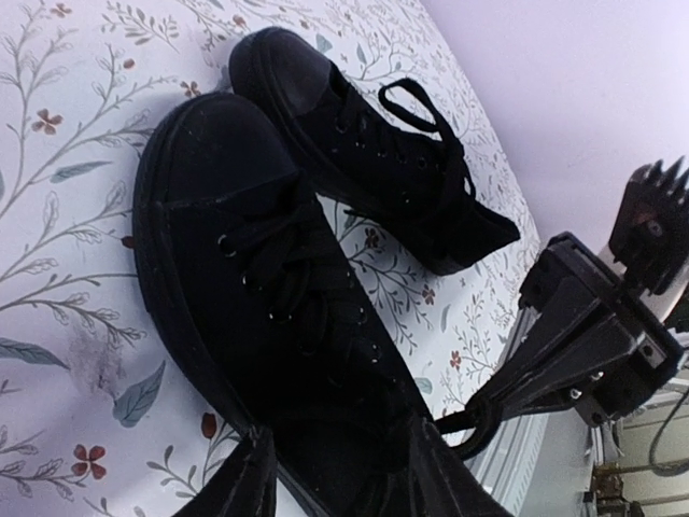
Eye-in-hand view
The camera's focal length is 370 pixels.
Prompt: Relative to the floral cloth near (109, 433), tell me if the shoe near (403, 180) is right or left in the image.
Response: Right

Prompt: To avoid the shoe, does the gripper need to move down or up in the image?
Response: Down

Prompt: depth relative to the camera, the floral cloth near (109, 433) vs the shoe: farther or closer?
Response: Closer

